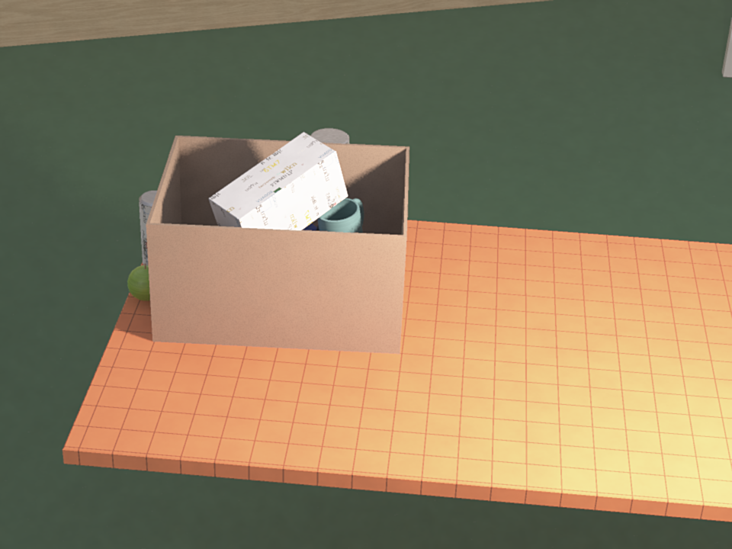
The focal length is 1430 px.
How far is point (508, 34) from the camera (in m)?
5.265
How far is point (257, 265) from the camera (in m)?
2.217
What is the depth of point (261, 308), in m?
2.259
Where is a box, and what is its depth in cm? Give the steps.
Position in the image: (283, 188)
Edges: (259, 163), (304, 227)
Apparent size = sqrt((304 - 259)^2 + (227 - 163)^2) = 78 px
Physical size ≈ 12.5 cm
Depth = focal length * physical size / apparent size = 1430 * 12.5 / 78 = 229.2 cm
